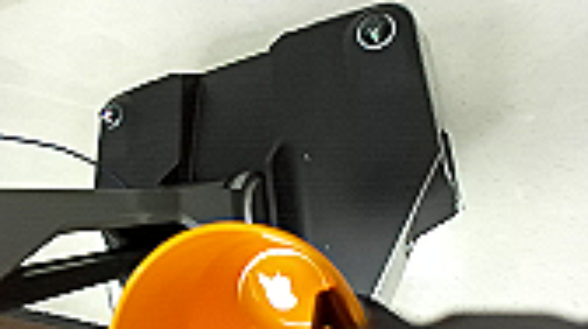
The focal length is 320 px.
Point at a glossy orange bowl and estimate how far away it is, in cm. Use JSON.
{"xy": [236, 281], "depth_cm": 16.8}
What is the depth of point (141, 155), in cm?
60.2
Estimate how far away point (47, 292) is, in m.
0.254
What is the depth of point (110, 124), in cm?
64.1
